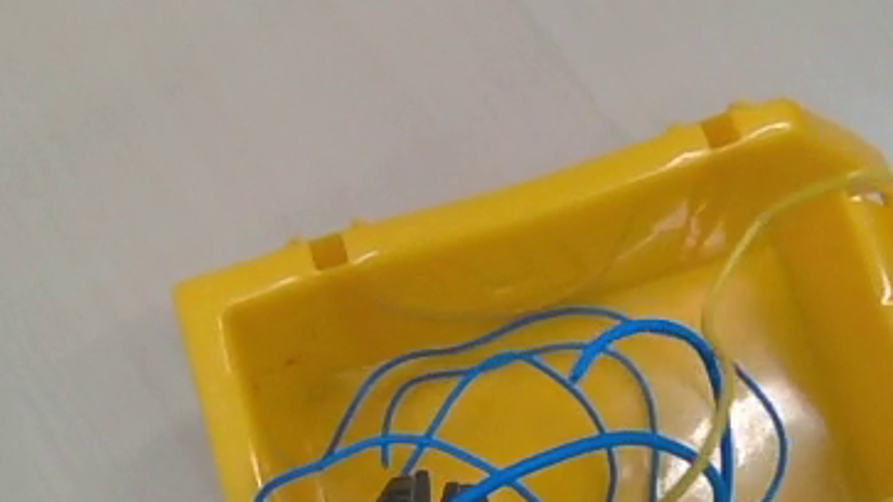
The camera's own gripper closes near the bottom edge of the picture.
Relative to the TCP, is the yellow bin at [210, 380] off to the right?
Options: No | Yes
No
How far forward is the yellow bin at [210, 380], measured from the fingertips along where the gripper points?
Options: 0.18 meters | 0.05 meters | 0.09 meters
0.05 meters
